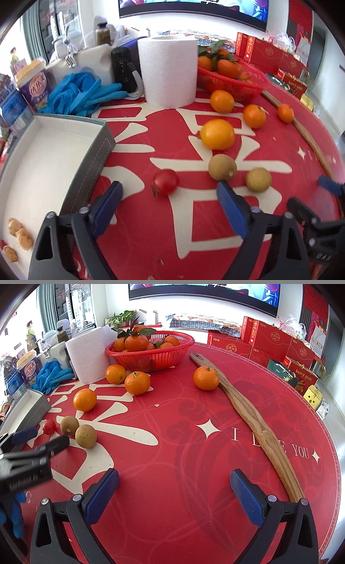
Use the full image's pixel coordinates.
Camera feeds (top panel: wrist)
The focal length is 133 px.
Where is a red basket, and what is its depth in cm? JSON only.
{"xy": [237, 86], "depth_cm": 15.7}
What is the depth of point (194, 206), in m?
0.108
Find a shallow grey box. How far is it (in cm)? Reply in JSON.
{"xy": [93, 164], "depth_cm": 11.0}
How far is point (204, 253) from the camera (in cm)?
8.2
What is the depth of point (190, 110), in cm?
18.5
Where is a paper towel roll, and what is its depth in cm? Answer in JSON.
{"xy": [168, 71], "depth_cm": 14.1}
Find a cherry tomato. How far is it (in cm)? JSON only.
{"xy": [165, 182], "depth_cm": 10.4}
